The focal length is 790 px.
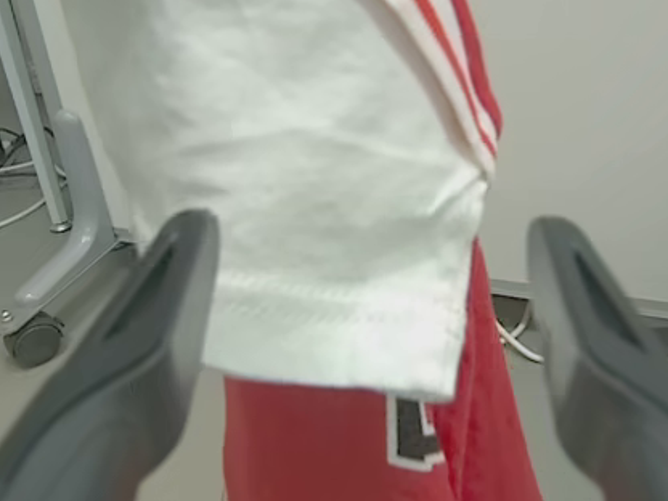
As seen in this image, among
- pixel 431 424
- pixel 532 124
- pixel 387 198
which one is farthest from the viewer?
pixel 532 124

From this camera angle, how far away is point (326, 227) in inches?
5.14

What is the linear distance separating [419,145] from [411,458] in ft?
0.217

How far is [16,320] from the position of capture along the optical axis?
91.2 cm

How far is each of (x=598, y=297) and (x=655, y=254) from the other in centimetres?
73.1

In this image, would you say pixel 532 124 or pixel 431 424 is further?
pixel 532 124

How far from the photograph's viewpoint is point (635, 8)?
0.634 meters

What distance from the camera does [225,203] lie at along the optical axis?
0.422 ft

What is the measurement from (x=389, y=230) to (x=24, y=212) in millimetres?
1227

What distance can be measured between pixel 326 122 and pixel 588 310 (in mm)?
58

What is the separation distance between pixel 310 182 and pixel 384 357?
3.2 cm

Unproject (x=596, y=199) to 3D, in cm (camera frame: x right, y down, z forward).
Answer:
(25.6, -4.9, 75.0)

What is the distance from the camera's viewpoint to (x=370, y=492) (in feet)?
0.548

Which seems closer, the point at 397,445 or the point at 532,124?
the point at 397,445

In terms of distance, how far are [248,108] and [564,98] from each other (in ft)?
2.073

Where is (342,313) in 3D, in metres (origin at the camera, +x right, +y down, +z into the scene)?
(0.001, 0.011, 0.133)

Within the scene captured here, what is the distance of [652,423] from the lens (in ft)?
0.241

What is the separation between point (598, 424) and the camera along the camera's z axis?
0.257 feet

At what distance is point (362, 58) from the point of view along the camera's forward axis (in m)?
0.126

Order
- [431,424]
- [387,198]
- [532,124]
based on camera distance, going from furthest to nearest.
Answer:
[532,124] > [431,424] > [387,198]

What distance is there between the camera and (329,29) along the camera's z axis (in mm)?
124

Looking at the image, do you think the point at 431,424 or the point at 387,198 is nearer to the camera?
the point at 387,198

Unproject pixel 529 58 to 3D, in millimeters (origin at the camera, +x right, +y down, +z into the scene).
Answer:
(177, -175, 694)
